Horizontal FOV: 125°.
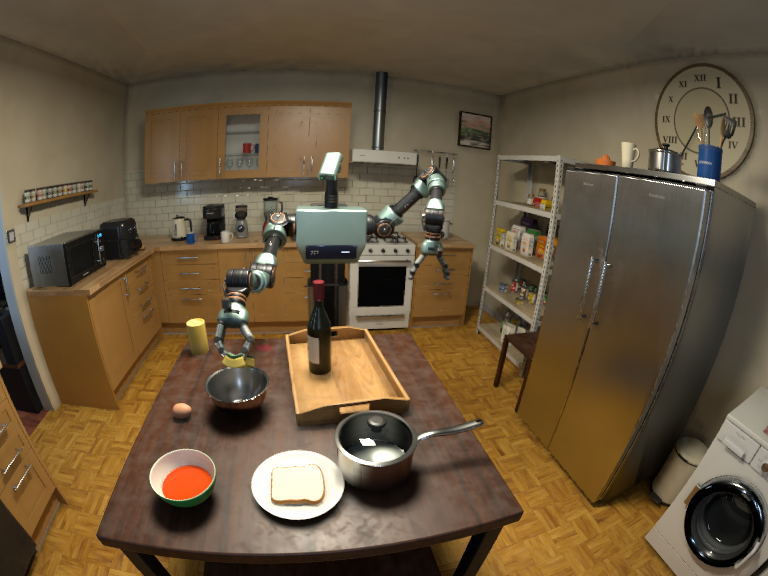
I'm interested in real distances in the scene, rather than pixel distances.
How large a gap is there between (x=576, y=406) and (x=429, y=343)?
5.764 ft

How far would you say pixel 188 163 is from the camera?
2783 mm

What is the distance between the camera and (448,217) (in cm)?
386.0

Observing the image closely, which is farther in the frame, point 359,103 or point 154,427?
point 359,103

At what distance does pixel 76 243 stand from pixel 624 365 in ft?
10.432

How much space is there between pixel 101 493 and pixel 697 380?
10.701 ft

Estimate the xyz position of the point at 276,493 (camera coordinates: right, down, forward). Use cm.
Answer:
(-22.0, 42.1, 61.4)

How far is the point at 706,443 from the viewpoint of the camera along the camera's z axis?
131.3cm

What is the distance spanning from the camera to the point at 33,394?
156.8 centimetres

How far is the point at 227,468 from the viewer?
0.676 metres

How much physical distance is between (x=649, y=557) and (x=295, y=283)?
3307 millimetres

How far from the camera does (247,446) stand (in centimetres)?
75.5

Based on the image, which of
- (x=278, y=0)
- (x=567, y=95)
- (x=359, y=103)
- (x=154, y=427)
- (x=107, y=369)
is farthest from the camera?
(x=359, y=103)

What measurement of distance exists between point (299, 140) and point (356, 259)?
1940 millimetres

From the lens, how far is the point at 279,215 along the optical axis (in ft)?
4.798

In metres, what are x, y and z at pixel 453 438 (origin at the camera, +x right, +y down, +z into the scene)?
(0.179, 0.388, 0.839)

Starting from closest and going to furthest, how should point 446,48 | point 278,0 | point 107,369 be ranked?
point 278,0 < point 107,369 < point 446,48

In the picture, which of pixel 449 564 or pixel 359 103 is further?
pixel 359 103

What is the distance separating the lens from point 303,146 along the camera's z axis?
9.779 feet

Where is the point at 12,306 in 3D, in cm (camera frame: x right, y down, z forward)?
(-246.2, 12.3, 139.2)

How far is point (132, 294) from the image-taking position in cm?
230.4

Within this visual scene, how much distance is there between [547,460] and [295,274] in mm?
2502

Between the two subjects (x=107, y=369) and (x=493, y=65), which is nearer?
(x=107, y=369)
